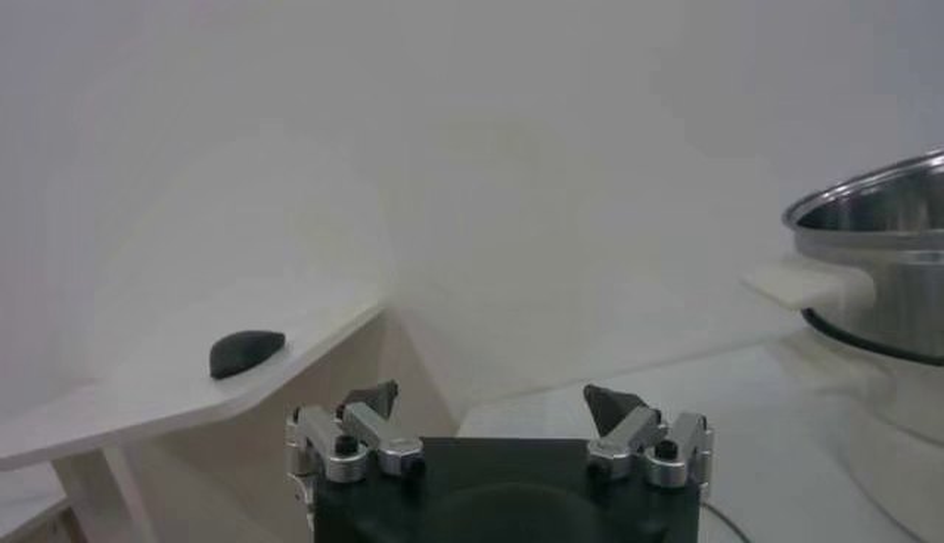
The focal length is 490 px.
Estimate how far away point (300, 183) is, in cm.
73.5
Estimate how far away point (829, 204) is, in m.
0.401
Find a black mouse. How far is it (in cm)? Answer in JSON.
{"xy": [244, 350], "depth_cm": 55.7}
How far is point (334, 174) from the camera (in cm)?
72.2
